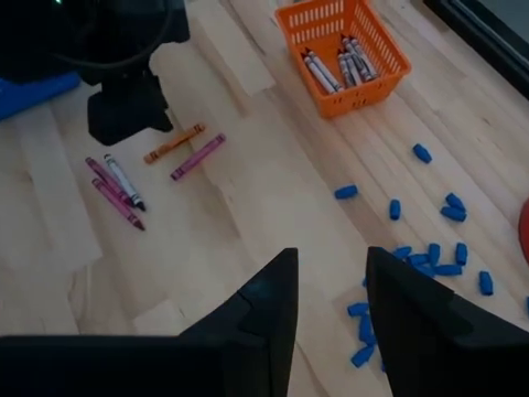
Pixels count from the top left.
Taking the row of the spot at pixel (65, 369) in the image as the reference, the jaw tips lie above it.
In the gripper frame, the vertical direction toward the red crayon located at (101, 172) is down.
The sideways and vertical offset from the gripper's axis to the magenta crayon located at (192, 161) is 5.3 inches to the left and 1.9 inches down.
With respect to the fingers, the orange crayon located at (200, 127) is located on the left.
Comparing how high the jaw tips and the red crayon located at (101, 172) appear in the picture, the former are lower.
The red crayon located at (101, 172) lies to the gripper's left.
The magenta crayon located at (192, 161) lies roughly 13.5 inches from the fingertips.
